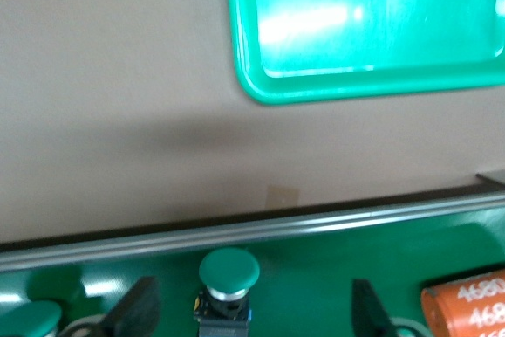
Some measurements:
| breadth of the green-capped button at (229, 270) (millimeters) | 41 |
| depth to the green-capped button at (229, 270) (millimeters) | 227 |
